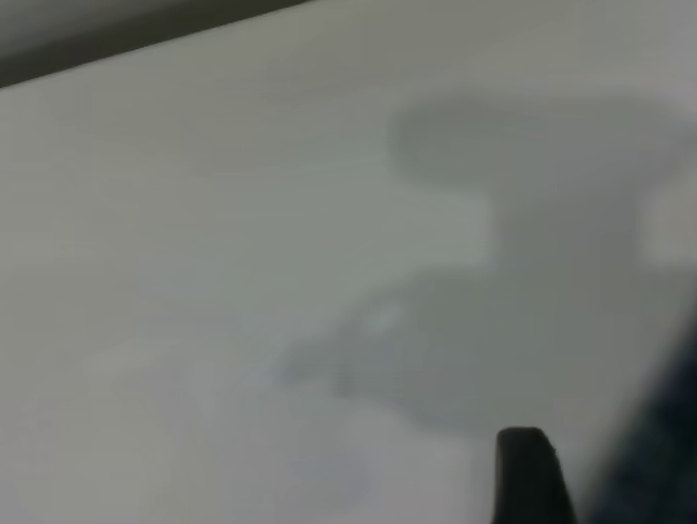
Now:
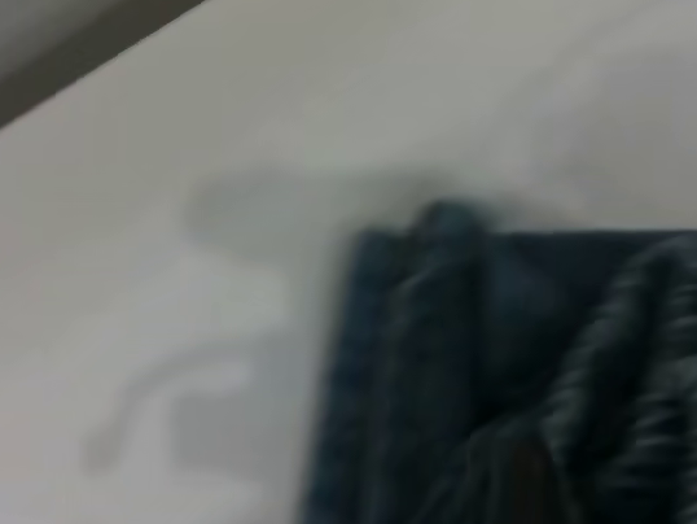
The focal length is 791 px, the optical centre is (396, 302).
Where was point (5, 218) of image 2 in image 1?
[358, 46]
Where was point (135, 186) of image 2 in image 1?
[481, 50]
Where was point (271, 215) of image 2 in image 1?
[599, 116]
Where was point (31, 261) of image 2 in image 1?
[368, 93]
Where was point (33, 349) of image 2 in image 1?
[344, 173]
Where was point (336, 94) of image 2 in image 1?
out of view
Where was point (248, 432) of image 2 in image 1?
[506, 313]
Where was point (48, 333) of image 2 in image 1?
[361, 163]
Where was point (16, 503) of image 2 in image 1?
[288, 302]
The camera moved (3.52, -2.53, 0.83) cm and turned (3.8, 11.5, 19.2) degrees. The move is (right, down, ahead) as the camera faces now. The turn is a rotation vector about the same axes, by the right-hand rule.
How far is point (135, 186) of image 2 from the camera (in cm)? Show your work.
Same point in image 1: (481, 50)
Lens distortion: small
With the camera's turn undone = (481, 50) rotated by (-3.8, -11.5, -19.2) degrees = (246, 117)
Shift in x = 246 − 135 = 111 px
Pixels from centre = 246 − 396 = -150 px
Depth = (focal length × move right − pixels from centre × move ahead) ÷ shift = (791 × 3.52 − (-150) × 0.83) ÷ 111 = (2784.32 − (-124.5)) ÷ 111 = 2908.82 ÷ 111 = 26.2 cm
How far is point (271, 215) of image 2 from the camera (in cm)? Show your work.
Same point in image 1: (599, 116)
Lens distortion: small
With the camera's turn undone = (599, 116) rotated by (-3.8, -11.5, -19.2) degrees = (377, 145)
Shift in x = 377 − 271 = 106 px
Pixels from centre = 377 − 396 = -19 px
Depth = (focal length × move right − pixels from centre × move ahead) ÷ shift = (791 × 3.52 − (-19) × 0.83) ÷ 106 = (2784.32 − (-15.77)) ÷ 106 = 2800.09 ÷ 106 = 26.4 cm
